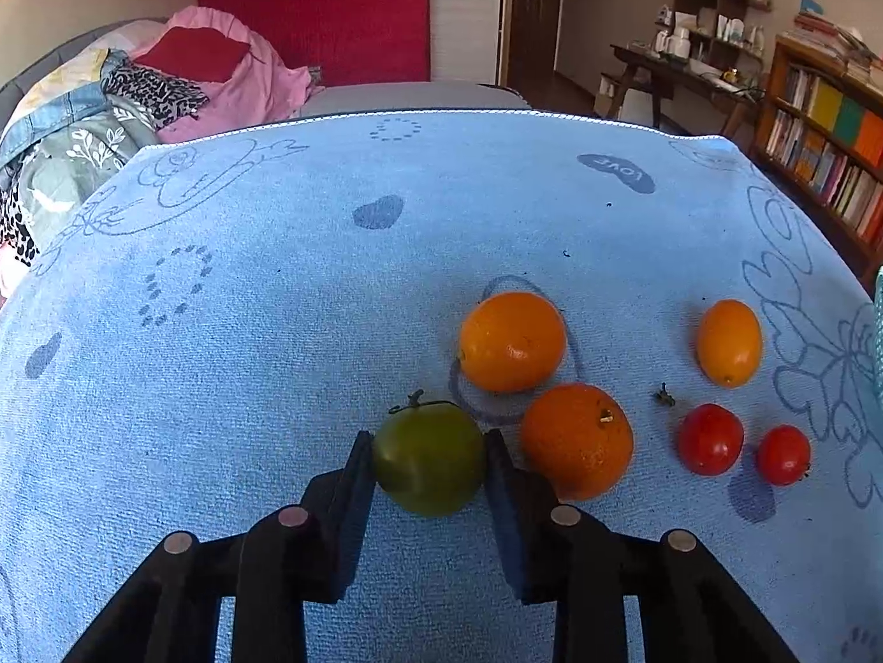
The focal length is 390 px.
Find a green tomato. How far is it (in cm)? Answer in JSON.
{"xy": [428, 460], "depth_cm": 10.1}
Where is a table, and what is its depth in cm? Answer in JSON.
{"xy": [242, 367], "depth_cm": 15.3}
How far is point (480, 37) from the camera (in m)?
2.41
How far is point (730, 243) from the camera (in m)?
0.23
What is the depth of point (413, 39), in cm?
216.4
